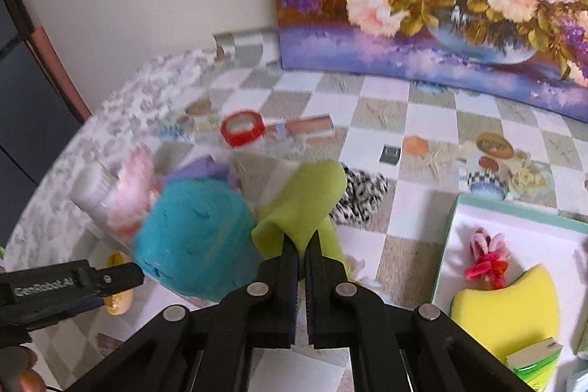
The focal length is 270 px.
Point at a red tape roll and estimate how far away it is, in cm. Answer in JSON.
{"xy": [243, 127], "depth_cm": 34.0}
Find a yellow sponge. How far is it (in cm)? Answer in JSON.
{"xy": [497, 309], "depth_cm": 13.2}
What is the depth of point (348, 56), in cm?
37.1
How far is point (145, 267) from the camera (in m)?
0.159
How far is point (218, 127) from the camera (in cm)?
37.0
